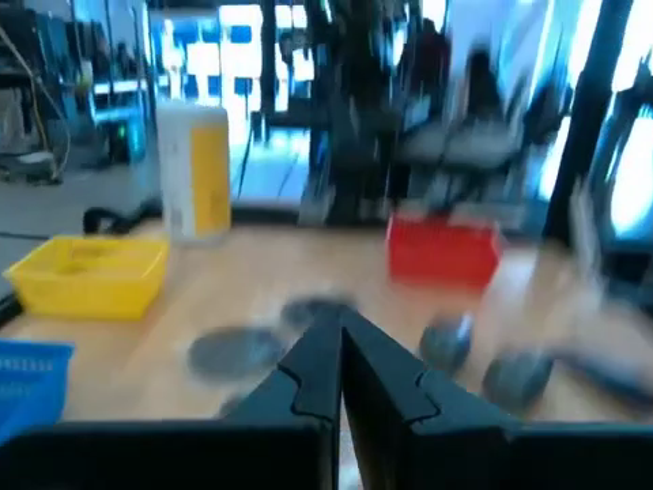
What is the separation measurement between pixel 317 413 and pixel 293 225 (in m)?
0.739

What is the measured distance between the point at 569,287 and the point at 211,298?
48.3cm

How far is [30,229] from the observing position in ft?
9.644

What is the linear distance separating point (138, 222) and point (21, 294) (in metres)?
0.322

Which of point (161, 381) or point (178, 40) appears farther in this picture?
point (178, 40)

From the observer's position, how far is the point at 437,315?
1.755 ft

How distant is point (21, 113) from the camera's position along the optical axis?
400.2 centimetres

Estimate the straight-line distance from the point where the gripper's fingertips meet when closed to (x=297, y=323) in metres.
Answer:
0.394

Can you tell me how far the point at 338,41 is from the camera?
1.808 ft

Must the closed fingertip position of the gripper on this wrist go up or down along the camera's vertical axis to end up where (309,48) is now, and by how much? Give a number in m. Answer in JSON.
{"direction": "up", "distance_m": 0.277}

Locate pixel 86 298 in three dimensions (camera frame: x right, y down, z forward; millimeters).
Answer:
(-260, 58, 457)

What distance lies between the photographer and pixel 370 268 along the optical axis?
64.2 centimetres

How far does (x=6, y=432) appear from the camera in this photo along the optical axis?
0.255 metres

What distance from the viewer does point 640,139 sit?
2.359ft

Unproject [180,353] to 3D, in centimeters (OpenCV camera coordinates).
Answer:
(-14.7, 10.8, 43.0)

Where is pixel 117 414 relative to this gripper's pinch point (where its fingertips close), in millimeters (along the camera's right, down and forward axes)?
(-175, 119, 239)

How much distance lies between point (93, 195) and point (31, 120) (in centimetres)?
115.1

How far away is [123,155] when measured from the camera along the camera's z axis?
15.229ft

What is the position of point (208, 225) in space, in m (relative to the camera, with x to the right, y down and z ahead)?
(-0.187, -0.031, 0.687)

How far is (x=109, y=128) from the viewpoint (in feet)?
14.690

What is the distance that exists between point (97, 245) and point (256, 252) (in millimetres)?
228

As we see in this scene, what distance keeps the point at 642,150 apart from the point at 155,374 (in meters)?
0.778

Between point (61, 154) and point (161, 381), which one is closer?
point (161, 381)

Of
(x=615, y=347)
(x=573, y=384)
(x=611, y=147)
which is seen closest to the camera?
(x=573, y=384)

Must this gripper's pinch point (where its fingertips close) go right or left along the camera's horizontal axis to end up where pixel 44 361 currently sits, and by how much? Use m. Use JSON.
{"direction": "left", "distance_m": 0.229}

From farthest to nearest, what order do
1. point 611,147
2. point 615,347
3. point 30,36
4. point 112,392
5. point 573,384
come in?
1. point 30,36
2. point 611,147
3. point 615,347
4. point 573,384
5. point 112,392
